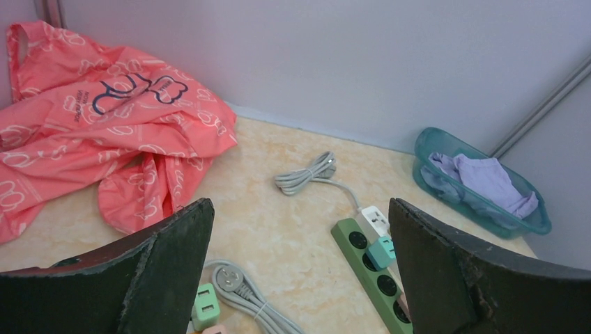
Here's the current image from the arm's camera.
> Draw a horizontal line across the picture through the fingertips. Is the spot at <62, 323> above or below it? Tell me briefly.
The spot at <62, 323> appears below the fingertips in the picture.
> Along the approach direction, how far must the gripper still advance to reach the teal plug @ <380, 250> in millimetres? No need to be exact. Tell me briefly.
Estimated 133 millimeters.
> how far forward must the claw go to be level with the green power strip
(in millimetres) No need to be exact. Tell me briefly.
Approx. 80 millimeters.
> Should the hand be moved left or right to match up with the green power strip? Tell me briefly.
Right for the green power strip.
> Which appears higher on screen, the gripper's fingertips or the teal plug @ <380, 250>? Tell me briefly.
In the photo, the gripper's fingertips appear higher than the teal plug @ <380, 250>.
